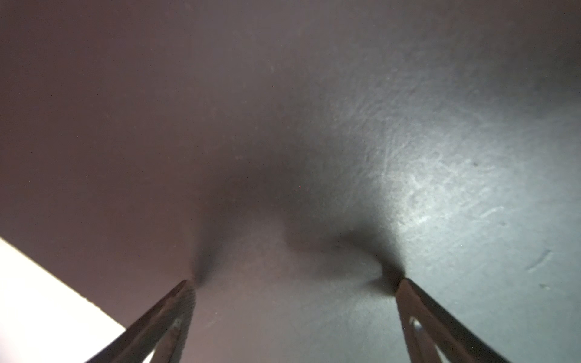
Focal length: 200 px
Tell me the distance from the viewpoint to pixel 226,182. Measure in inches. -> approximately 3.2 inches
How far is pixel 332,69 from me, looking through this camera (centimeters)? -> approximately 6.7 centimeters
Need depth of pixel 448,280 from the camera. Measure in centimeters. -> approximately 9.4 centimeters
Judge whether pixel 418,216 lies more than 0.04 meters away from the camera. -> yep
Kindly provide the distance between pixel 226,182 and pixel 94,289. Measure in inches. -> approximately 3.7 inches
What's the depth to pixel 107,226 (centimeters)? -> approximately 9.0 centimeters
